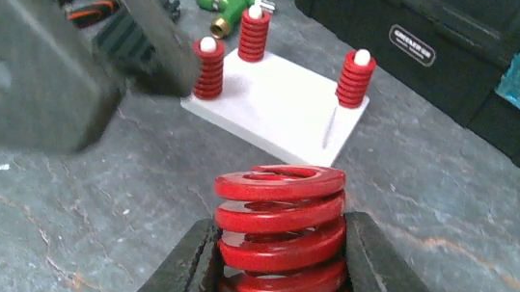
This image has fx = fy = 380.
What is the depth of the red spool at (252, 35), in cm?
39.5
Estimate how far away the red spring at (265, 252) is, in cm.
8.1
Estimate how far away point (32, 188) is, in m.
0.28
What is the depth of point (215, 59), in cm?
32.7
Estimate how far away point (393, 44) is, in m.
0.42
